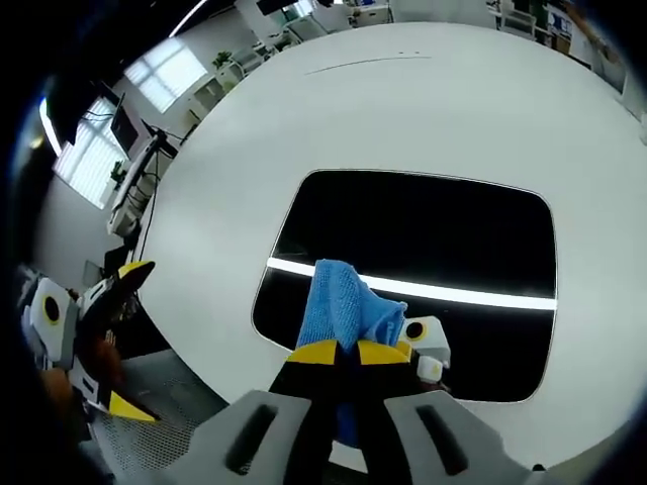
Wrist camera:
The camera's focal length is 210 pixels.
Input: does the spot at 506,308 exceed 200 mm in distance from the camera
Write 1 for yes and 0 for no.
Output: 0
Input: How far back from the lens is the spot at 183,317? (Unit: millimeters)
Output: 211 mm
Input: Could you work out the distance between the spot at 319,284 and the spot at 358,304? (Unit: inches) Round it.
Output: 1 in
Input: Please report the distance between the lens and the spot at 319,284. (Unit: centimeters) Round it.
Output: 12 cm
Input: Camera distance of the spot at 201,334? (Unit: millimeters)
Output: 190 mm
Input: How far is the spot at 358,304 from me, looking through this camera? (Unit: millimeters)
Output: 114 mm
